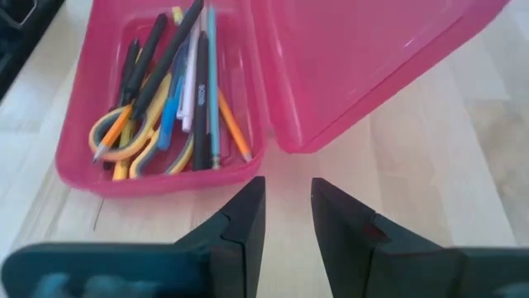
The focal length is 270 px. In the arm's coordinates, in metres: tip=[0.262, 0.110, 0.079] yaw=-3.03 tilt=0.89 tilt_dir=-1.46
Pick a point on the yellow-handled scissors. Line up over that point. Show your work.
Yellow-handled scissors: pixel (135, 141)
Where the gripper would land: (279, 241)
Gap right in the picture ≈ -0.105 m
Gap up in the picture ≈ 0.064 m
Picture right, in the arm's axes = (cos(yaw), sin(yaw)) = (cos(-3.03), sin(-3.03)) = (-0.994, -0.111)
Picture up, in the arm's axes = (-sin(yaw), cos(yaw)) = (0.111, -0.994)
Move = gap right * picture right + gap up * picture up = -0.105 * (-0.994, -0.111) + 0.064 * (0.111, -0.994) = (0.111, -0.052) m
New position = tip + move = (0.262, 0.110) + (0.111, -0.052) = (0.373, 0.058) m
Length of the move = sqrt(0.111^2 + (-0.052)^2) = 0.123 m
Already lined up (within 0.02 m)? 0.123 >= 0.02, so no
